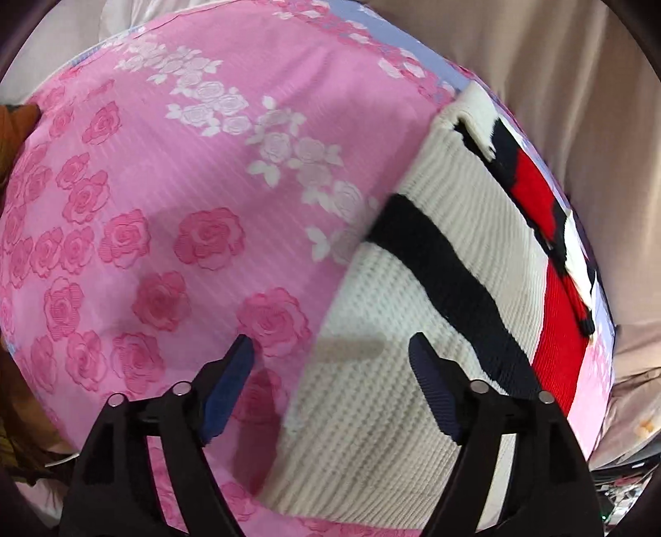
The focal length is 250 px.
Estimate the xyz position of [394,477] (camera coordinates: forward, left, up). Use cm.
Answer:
(11.8, -4.1, -13.3)

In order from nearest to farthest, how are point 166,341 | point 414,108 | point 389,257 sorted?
point 166,341
point 389,257
point 414,108

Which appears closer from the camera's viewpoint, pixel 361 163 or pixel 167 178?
pixel 167 178

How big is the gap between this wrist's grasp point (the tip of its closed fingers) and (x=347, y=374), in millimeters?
23

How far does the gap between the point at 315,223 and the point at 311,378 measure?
0.09 metres

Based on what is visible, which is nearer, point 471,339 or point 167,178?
point 167,178

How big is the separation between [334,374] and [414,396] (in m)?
0.05

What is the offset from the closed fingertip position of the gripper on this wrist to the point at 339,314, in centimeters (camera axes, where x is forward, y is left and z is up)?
(0.2, -0.5, 1.1)

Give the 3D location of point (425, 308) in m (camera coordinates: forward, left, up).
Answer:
(0.147, -0.058, -0.024)

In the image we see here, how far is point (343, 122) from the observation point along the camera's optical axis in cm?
17.3

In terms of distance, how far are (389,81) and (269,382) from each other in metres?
0.30

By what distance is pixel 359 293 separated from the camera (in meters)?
0.14

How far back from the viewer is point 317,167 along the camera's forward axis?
0.502 feet

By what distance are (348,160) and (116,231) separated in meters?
0.15

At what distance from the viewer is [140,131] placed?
0.12 metres

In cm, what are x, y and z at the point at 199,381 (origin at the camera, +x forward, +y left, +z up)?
(7.3, 4.5, -3.9)

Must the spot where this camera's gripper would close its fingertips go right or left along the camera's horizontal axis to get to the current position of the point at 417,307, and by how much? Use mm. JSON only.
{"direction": "right", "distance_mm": 52}

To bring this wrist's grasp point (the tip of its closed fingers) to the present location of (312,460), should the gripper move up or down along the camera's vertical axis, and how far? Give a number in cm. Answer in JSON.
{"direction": "down", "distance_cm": 6.5}

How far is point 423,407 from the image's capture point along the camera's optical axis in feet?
0.43

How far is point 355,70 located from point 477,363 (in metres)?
0.29

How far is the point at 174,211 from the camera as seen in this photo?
0.379ft

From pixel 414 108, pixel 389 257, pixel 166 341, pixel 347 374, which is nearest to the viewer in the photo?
pixel 166 341

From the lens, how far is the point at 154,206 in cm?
11.2

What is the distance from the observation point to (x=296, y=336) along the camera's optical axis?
123 mm

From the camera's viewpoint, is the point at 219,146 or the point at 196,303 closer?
the point at 196,303

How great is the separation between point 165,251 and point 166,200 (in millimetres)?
30

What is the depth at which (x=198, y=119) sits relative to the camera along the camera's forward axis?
0.13 metres
